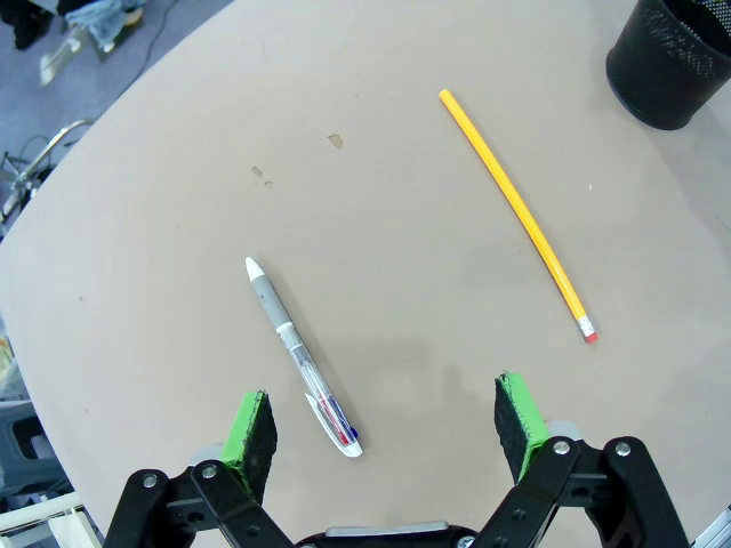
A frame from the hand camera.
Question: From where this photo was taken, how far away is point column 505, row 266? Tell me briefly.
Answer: It's about 24.2 centimetres away.

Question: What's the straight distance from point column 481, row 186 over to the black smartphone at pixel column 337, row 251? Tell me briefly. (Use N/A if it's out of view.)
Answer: N/A

